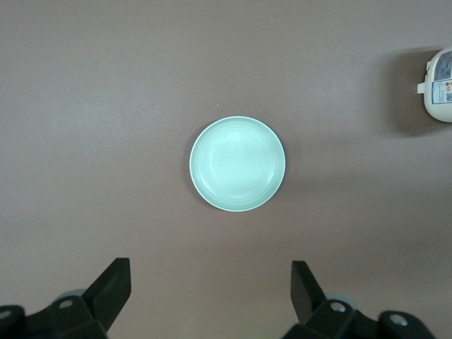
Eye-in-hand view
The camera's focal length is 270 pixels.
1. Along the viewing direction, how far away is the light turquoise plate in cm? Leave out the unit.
54.8
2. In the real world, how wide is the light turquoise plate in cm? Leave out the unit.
18.4
